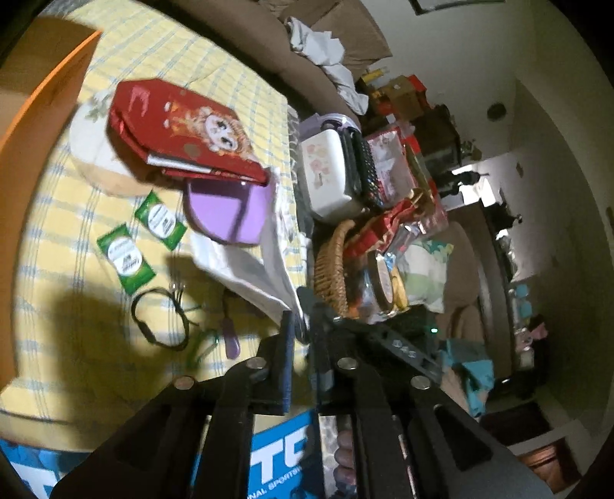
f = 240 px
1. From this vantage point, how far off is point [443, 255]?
It's about 136.7 cm away.
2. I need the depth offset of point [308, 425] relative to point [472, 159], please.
Close to -220.7 cm.
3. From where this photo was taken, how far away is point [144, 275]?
The depth is 17.0 cm.
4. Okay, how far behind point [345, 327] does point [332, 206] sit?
It's 23.4 cm farther away.
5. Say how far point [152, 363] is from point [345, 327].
I get 16.0 cm.
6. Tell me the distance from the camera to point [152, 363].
It's about 15.2 cm away.
